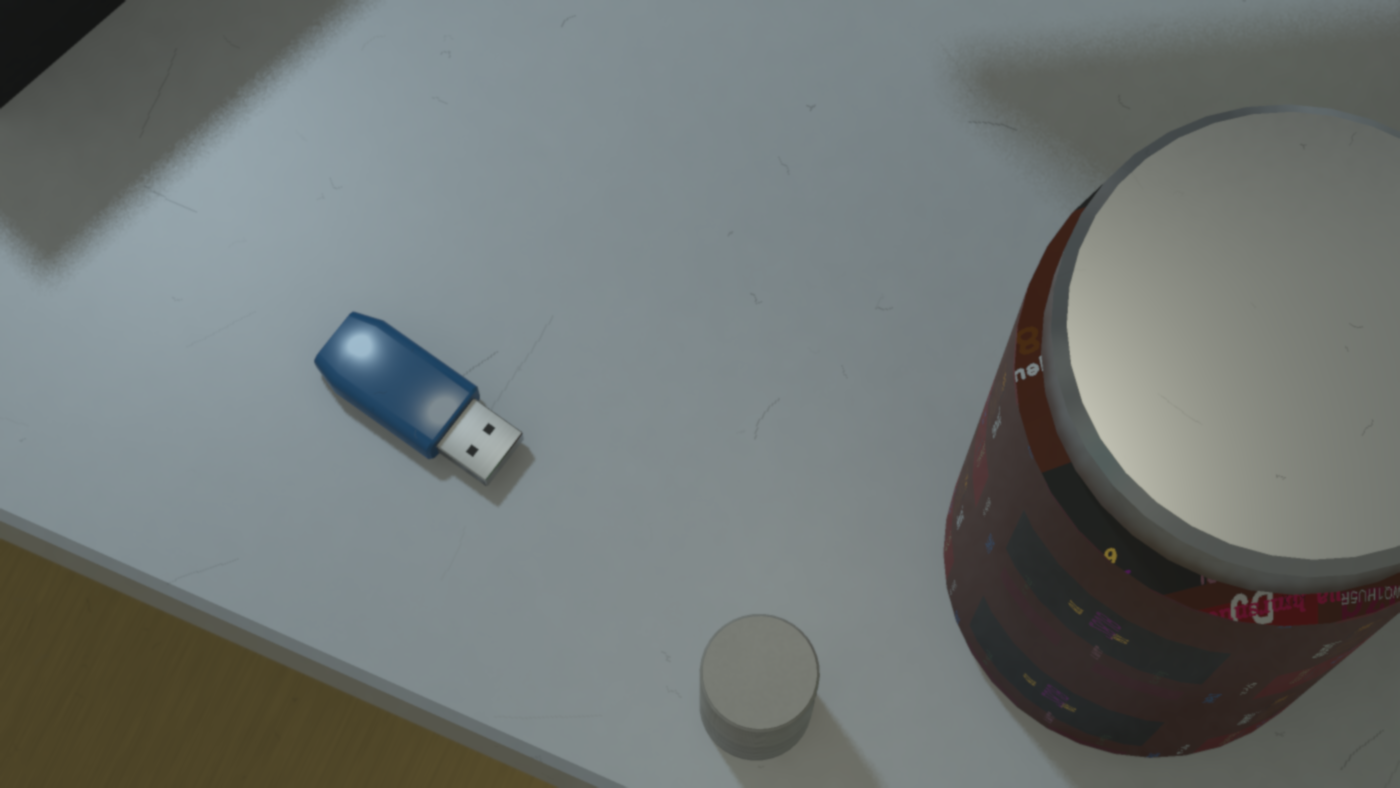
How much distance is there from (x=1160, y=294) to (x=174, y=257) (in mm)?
228

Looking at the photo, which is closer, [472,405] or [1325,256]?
[1325,256]

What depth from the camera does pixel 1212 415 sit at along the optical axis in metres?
0.372

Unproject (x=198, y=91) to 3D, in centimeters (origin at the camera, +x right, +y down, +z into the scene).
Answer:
(-10.1, -6.1, 54.1)

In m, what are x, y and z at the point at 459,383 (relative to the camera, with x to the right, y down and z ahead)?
(-0.046, -0.002, 0.514)

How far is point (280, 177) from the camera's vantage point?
53.5 cm

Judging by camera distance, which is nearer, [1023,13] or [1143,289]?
[1143,289]

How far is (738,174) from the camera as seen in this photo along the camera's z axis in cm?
53.6

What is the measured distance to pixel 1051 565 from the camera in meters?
0.413

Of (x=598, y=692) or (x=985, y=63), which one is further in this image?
(x=985, y=63)

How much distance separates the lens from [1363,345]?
0.375 m

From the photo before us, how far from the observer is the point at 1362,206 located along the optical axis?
1.251 ft

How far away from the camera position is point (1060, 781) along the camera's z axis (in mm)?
501

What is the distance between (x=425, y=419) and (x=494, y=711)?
0.187ft

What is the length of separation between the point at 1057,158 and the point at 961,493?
0.093 m

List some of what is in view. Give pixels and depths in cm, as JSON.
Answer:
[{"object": "jar", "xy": [1194, 439], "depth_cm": 37.1}]

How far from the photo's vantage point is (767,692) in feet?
1.552

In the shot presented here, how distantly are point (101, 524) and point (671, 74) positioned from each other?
144mm
